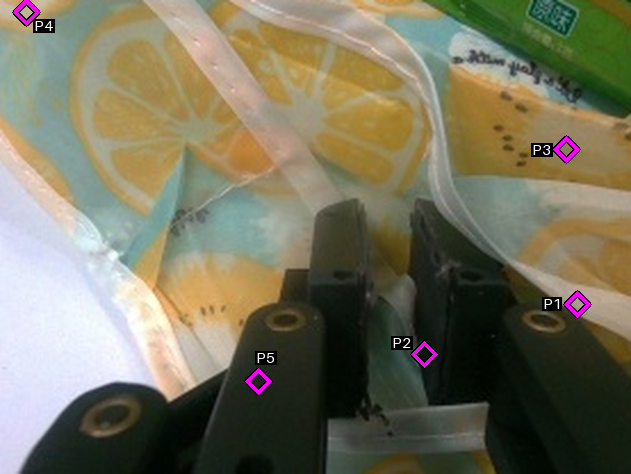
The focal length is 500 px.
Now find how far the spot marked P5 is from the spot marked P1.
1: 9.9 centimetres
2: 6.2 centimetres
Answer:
2
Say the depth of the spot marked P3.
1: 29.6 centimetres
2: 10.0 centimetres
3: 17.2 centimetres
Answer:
2
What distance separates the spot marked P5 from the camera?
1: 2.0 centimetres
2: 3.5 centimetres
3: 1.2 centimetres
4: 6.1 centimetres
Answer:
4
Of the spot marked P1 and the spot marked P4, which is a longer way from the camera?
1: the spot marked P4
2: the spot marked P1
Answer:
1
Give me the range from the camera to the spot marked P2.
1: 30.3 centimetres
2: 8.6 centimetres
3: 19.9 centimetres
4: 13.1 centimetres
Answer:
2
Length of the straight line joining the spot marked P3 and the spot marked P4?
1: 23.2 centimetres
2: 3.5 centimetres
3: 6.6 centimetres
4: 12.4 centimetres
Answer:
4
